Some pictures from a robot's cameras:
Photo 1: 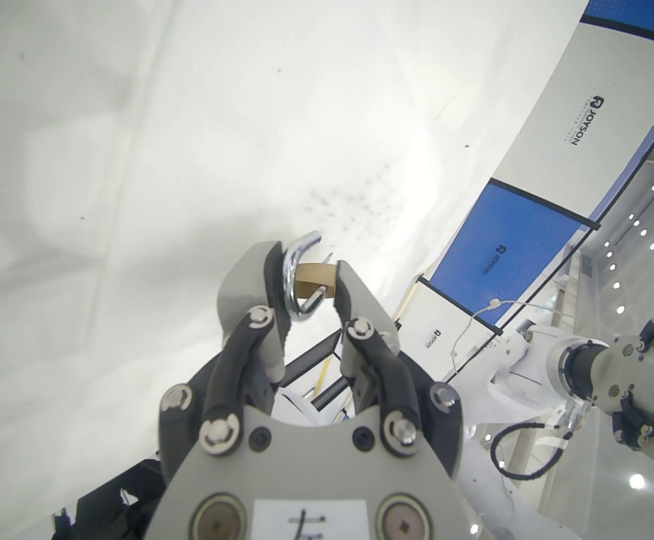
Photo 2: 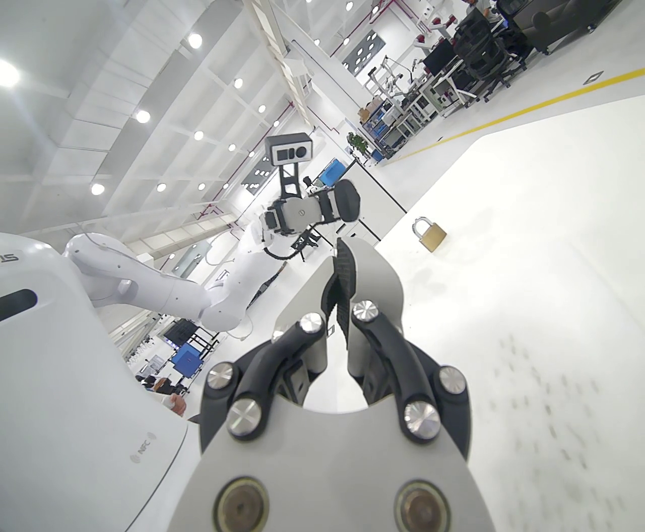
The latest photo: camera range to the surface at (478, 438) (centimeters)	18
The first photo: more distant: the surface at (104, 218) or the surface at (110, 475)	surface at (110, 475)
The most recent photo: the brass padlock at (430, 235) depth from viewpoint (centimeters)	44
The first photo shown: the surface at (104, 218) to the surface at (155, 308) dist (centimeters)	5
